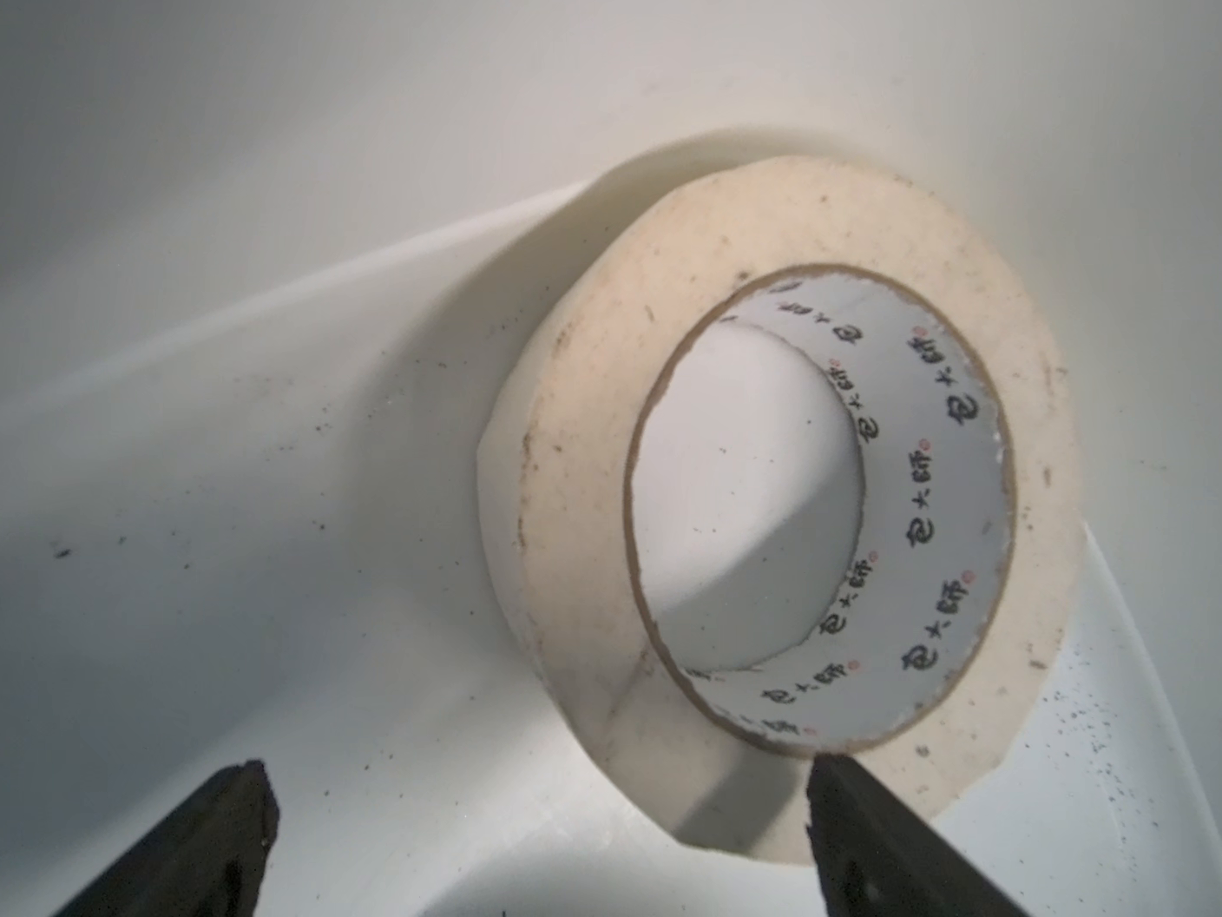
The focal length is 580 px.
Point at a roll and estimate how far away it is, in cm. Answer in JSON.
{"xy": [809, 249], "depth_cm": 10.6}
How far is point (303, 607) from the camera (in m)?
0.114
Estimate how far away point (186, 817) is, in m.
0.078
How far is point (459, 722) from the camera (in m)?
0.122
